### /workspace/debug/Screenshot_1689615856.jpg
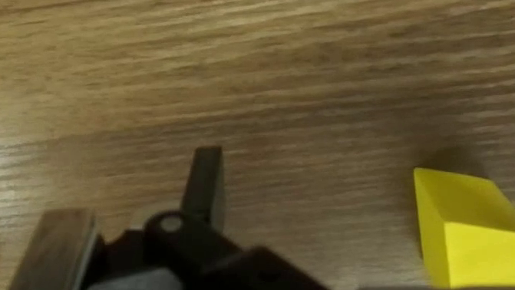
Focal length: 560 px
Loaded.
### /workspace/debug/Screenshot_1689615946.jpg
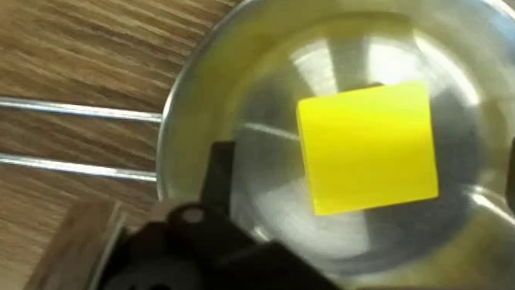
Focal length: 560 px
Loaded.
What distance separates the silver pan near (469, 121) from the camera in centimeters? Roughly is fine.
I'd say 19cm.
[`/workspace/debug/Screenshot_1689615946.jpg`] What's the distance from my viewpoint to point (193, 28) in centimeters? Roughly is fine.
Maybe 20cm.
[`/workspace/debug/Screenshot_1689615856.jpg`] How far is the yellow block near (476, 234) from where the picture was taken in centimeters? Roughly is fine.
It's about 16cm away.
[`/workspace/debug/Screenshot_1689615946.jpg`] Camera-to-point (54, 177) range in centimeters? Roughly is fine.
That's 21cm.
